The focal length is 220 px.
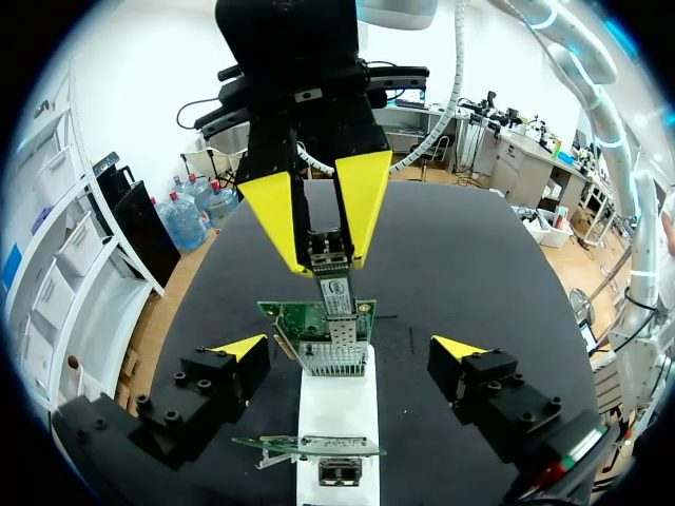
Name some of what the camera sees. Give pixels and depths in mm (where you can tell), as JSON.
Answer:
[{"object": "module", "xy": [334, 276], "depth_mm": 91}, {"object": "port", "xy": [340, 477]}]

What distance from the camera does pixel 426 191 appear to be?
1.635 ft

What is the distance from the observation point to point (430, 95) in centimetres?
195.9

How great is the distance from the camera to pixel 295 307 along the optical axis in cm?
12.1

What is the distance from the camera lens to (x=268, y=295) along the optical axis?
296 millimetres

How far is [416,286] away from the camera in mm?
304

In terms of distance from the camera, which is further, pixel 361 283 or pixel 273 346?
pixel 361 283

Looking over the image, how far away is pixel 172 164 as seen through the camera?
1.494 m

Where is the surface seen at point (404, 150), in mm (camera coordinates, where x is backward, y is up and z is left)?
(-2392, 1298, -681)

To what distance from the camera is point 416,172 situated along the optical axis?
228.9 cm

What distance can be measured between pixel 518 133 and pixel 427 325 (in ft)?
9.286

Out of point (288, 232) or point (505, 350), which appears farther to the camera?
point (505, 350)

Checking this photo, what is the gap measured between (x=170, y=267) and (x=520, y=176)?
2.833 m

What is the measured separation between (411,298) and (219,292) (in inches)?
11.16

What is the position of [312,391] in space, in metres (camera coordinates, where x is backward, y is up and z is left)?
(-0.196, -0.137, 0.036)

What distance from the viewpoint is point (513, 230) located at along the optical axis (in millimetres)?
399

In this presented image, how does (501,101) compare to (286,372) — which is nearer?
(286,372)

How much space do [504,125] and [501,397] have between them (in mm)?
2225
